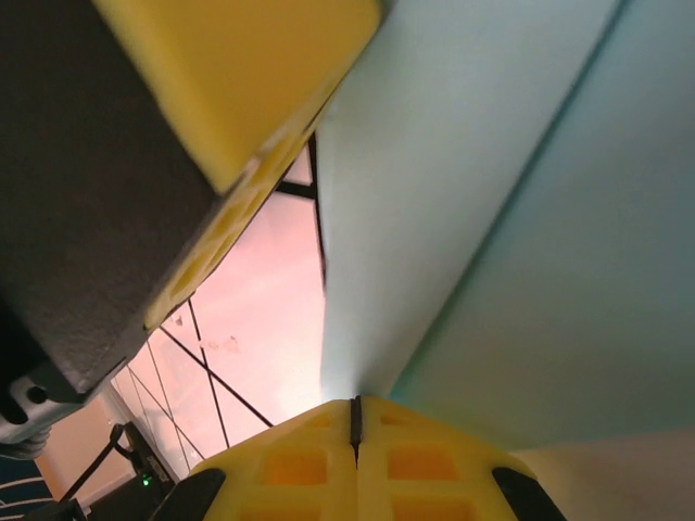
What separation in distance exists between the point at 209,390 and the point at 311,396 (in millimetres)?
104

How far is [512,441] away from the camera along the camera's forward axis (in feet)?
0.26

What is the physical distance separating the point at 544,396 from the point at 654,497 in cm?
2.0

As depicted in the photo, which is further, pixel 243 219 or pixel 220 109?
pixel 243 219

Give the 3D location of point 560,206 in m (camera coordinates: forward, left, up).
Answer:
(0.059, -0.029, 0.008)

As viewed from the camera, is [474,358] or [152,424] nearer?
[474,358]

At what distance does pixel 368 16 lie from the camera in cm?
6.4

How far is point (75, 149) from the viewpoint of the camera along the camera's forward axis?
0.05 m

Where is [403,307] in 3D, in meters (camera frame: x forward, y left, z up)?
(0.090, -0.012, -0.009)

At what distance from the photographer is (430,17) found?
0.06 meters

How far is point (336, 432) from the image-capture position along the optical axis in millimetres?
74

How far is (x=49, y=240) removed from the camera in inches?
2.03

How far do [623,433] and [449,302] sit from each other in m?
0.03

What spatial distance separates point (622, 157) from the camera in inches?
2.02

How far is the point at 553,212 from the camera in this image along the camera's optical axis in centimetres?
6.0

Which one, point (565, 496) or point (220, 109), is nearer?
point (220, 109)

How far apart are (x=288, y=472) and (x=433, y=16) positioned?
0.07 meters

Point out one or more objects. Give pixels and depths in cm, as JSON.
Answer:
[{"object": "paper", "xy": [489, 195], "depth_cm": 6.6}]
